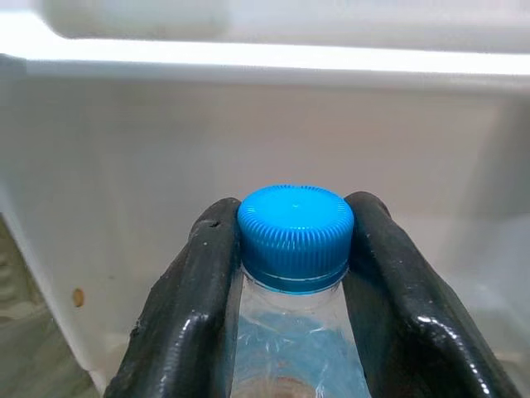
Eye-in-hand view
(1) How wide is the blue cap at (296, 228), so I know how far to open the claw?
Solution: The blue cap at (296, 228): about 2.6 centimeters.
